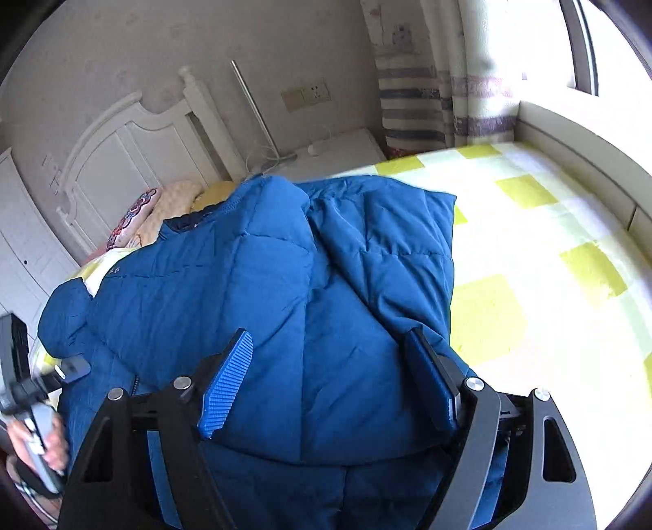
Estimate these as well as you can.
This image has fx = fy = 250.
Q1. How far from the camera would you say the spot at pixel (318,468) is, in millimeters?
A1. 87mm

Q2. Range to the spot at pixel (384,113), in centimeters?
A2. 63.4cm

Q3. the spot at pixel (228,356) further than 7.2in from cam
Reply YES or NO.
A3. NO

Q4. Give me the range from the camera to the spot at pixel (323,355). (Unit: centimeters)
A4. 11.9cm

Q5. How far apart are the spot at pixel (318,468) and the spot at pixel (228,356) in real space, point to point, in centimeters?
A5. 6.5cm

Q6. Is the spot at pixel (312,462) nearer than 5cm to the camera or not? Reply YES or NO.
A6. NO

